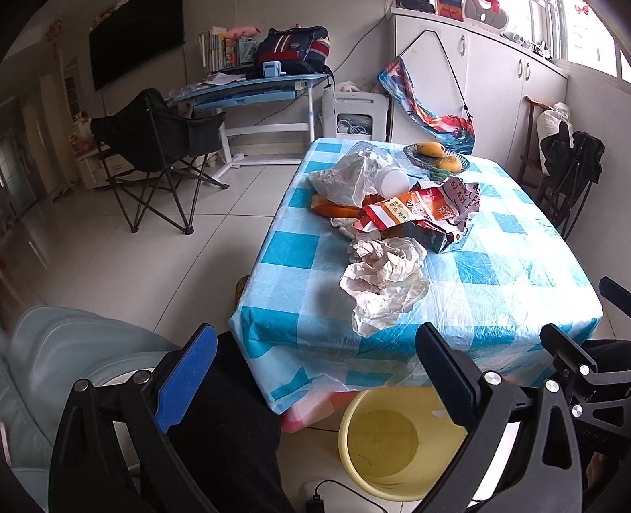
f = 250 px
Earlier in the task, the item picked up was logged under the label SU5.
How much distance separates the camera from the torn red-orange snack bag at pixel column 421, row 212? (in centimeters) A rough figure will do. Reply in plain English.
Estimated at 23 centimeters.
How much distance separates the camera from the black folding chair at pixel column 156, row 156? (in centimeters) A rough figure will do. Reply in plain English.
It's 76 centimeters away.
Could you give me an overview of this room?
This is a tiled indoor room with a table under a blue-and-white checked cover, on which crumpled paper, wrappers and a plate of food are gathered. A yellow bin stands on the floor in front of it, and black gripper jaws reach in from the bottom. Behind are a black folding chair, a desk with a bag on it, white cabinets and a wall-mounted screen.
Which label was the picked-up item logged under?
SU5
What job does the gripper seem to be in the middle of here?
It looks like a tabletop is being cleared of crumpled paper and wrappers.
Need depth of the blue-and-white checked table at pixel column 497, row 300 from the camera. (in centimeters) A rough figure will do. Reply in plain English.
21 centimeters.
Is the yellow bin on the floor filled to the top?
No, it looks empty.
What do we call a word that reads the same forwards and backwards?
A word like that is called a palindrome.
